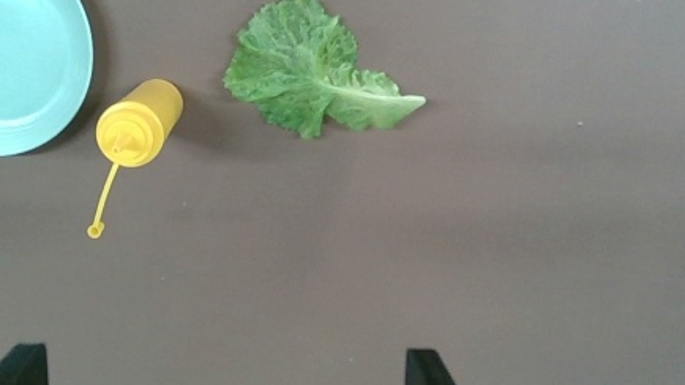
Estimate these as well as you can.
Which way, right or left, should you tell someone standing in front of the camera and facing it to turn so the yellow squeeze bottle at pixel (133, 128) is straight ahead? Right.
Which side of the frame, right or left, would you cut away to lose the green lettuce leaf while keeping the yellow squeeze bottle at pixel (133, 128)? Right.
